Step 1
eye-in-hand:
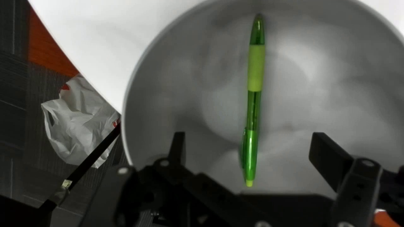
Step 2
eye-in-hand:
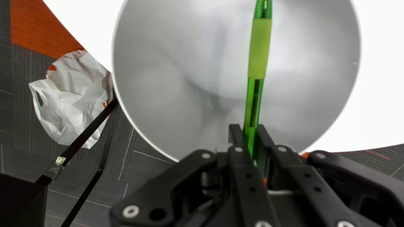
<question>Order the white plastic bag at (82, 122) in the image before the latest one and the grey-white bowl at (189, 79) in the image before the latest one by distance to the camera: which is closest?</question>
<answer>The closer one is the grey-white bowl.</answer>
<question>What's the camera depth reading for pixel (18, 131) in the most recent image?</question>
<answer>119.7 cm, roughly.</answer>
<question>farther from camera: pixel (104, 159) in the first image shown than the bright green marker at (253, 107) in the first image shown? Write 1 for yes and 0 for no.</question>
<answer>1</answer>
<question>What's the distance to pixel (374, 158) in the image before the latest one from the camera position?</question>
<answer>The camera is 16.4 cm from pixel (374, 158) in the image before the latest one.</answer>
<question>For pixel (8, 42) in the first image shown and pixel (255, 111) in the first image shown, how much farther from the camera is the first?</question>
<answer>Roughly 79.5 cm.</answer>
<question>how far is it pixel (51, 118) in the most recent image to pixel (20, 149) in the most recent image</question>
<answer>~66.4 cm</answer>
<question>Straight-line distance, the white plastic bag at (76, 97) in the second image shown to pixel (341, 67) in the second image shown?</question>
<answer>About 83.8 cm, straight-line.</answer>
